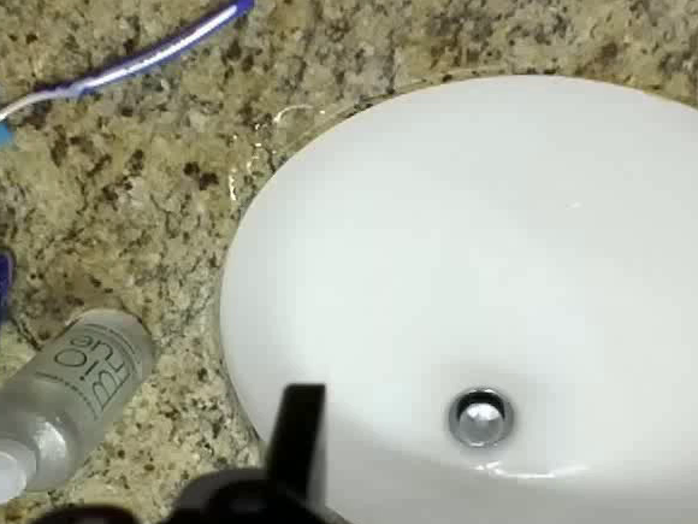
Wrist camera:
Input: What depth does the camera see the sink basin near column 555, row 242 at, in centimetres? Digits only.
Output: 51.6
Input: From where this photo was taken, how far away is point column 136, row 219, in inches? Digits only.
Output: 21.6
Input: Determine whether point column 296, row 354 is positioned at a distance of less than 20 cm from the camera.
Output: Nope.
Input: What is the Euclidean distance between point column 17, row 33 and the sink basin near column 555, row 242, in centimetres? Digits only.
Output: 32.8
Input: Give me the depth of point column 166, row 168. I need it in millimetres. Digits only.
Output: 534
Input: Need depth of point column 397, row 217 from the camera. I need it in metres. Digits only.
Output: 0.525
